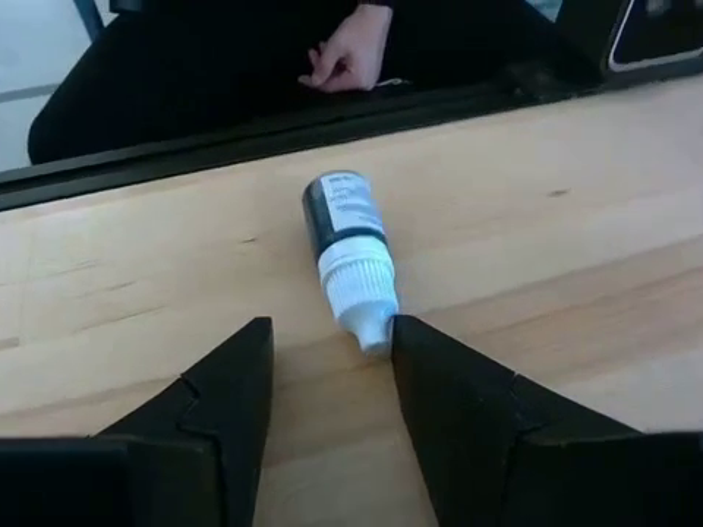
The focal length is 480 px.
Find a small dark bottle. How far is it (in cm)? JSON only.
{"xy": [346, 256], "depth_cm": 11.0}
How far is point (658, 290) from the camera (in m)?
0.120
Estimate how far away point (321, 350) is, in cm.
11.3
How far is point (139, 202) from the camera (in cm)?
14.7
